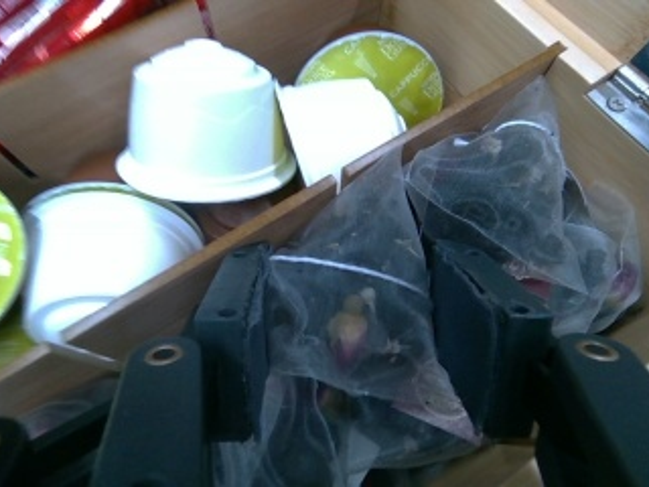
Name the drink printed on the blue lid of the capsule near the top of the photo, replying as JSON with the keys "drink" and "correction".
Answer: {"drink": "cappuccino", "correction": "The lid is green, not blue."}
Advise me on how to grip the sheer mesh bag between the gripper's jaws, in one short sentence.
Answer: Squeeze it gently so the thin mesh doesn't tear and the dried contents aren't crushed.
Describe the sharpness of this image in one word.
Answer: Soft
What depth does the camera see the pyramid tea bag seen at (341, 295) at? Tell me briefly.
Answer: The z-distance from the camera to the pyramid tea bag seen at (341, 295) is 97 mm.
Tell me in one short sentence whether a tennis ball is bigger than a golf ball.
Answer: Yes, a tennis ball is bigger than a golf ball.
